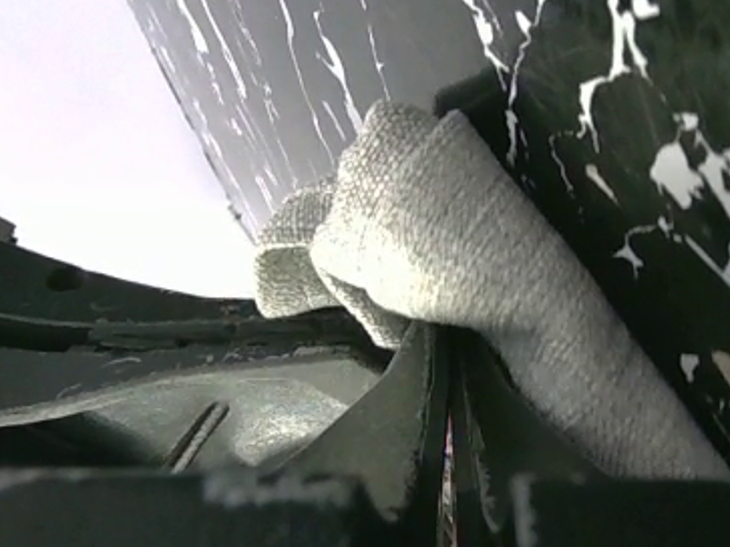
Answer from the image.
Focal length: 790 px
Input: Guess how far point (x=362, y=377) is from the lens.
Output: 14.5 cm.
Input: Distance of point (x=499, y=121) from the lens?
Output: 11.0 cm.
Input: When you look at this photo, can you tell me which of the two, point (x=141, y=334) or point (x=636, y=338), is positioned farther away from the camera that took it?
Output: Point (x=141, y=334).
